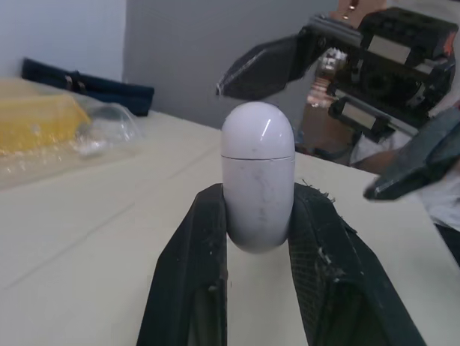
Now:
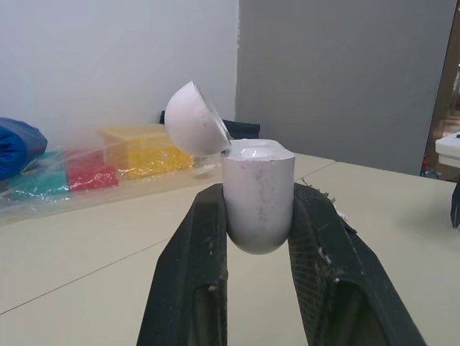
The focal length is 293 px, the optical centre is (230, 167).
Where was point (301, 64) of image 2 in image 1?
[198, 24]
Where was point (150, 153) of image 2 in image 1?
[16, 125]
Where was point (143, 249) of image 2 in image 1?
[26, 274]
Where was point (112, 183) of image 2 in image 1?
out of view
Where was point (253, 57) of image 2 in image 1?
[143, 7]
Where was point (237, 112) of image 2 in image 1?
[125, 68]
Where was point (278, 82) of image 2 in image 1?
[172, 41]
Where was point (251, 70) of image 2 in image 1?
[141, 22]
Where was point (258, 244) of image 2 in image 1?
on the gripper
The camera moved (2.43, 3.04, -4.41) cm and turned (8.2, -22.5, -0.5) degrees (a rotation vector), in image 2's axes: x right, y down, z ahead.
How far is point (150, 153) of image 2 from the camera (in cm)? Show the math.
Match in image 1: (16, 125)
Lens distortion: small
Corrected for the turn = (16, 125) rotated by (-8.2, 22.5, 0.5) degrees = (160, 170)
Disparity in y = 170 - 153 = 17 px
Pixels from centre = 170 - 167 = 3 px
Depth = (focal length * move down - pixels from centre * move ahead) / disparity = (293 * 3.04 - 3 * (-4.41)) / 17 = (890.72 - (-13.23)) / 17 = 903.95 / 17 = 53.2 cm
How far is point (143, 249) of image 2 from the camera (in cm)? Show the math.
Match in image 1: (26, 274)
Lens distortion: small
Corrected for the turn = (26, 274) rotated by (-8.2, 22.5, 0.5) degrees = (158, 301)
Disparity in y = 301 - 249 = 52 px
Pixels from centre = 301 - 167 = 134 px
Depth = (focal length * move down - pixels from centre * move ahead) / disparity = (293 * 3.04 - 134 * (-4.41)) / 52 = (890.72 - (-590.94)) / 52 = 1481.66 / 52 = 28.5 cm
